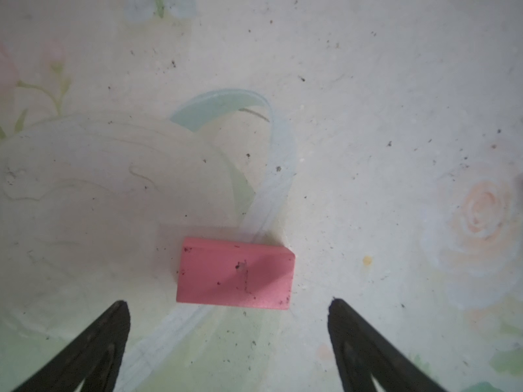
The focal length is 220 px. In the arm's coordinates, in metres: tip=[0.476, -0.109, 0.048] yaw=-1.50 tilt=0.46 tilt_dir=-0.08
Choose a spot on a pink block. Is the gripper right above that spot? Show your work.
Pink block: pixel (232, 274)
Going straight down, the gripper lands at: (225, 292)
Offset right in the image ≈ 0.004 m
Offset up in the image ≈ 0.009 m
Image right, in the arm's axes = (cos(yaw), sin(yaw)) = (cos(-1.50), sin(-1.50)) = (0.071, -0.997)
Image up, in the arm's axes = (-sin(yaw), cos(yaw)) = (0.997, 0.071)
Move = offset right · image right + offset up · image up = 0.004 · (0.071, -0.997) + 0.009 · (0.997, 0.071) = (0.009, -0.003) m
New position = tip + move = (0.476, -0.109) + (0.009, -0.003) = (0.485, -0.112) m
Length of the move = √(0.009² + (-0.003)²) = 0.009 m
Lined up (within 0.02 m)? 0.009 < 0.02, so yes
